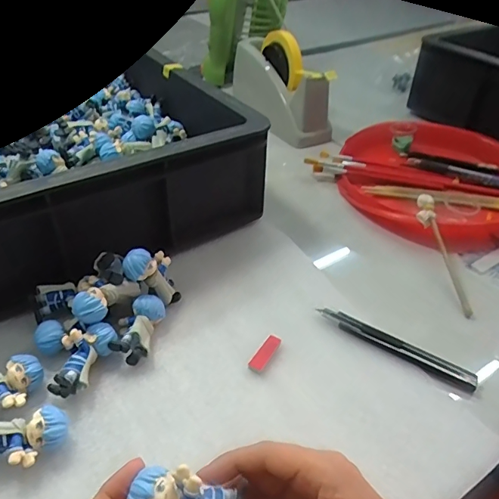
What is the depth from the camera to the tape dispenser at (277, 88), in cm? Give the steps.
Edges: (236, 49), (331, 135)
True size across the line of sight ≈ 20.5 cm
Size in the image = √((331 - 236)² + (135 - 49)²) = 128 px
Focal length ≈ 450 px
Distance from the camera = focal length × true size / size in the image = 450 × 20.5 / 128 = 72.1 cm
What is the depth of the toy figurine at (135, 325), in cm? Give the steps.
Edges: (161, 300), (125, 361)
True size across the line of sight ≈ 6.0 cm
Size in the image = √((161 - 125)² + (361 - 300)²) = 71 px
Distance from the camera = focal length × true size / size in the image = 450 × 6.0 / 71 = 38.0 cm
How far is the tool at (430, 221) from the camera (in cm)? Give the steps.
Edges: (422, 194), (465, 317)
True size across the line of sight ≈ 13.2 cm
Size in the image = √((465 - 422)² + (317 - 194)²) = 130 px
Distance from the camera = focal length × true size / size in the image = 450 × 13.2 / 130 = 45.7 cm
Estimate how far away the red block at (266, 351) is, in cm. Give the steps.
Edges: (277, 336), (253, 371)
True size across the line of sight ≈ 3.5 cm
Size in the image = √((277 - 253)² + (371 - 336)²) = 42 px
Distance from the camera = focal length × true size / size in the image = 450 × 3.5 / 42 = 37.5 cm
